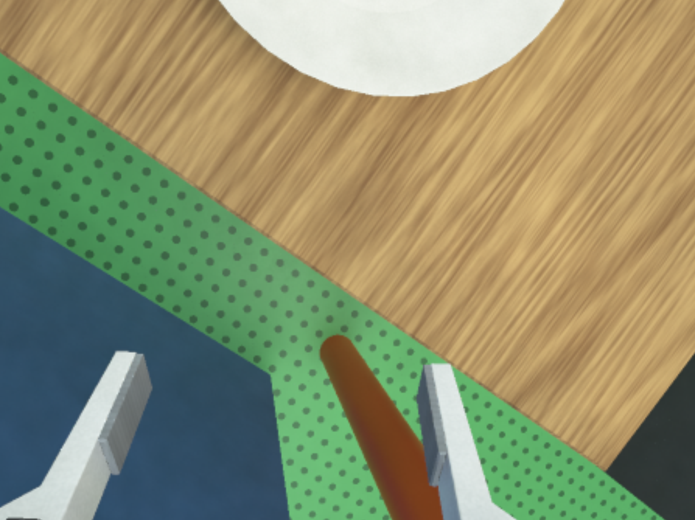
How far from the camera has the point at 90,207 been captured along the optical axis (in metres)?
1.124

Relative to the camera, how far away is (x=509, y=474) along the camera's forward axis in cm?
143.4

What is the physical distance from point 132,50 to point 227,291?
99.0 centimetres

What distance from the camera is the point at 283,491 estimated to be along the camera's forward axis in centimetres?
76.6

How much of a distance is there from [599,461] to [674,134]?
215mm

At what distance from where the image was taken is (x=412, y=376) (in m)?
1.334

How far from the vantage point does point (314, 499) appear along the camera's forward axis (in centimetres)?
132.9

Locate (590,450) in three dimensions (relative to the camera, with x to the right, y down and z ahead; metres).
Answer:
(0.160, 0.126, 0.339)

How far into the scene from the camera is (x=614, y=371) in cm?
33.4

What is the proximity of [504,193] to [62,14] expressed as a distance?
25.0 centimetres

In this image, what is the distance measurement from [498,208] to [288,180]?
12.4 centimetres

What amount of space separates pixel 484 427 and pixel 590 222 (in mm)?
1207

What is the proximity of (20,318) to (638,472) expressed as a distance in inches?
31.71

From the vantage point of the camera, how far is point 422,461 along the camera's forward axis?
68.6cm

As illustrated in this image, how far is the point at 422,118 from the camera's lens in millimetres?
286

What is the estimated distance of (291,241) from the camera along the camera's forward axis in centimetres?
28.1

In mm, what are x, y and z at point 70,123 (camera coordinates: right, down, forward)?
(-603, -298, 1093)

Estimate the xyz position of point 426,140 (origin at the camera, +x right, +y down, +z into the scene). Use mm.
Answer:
(44, -67, 288)
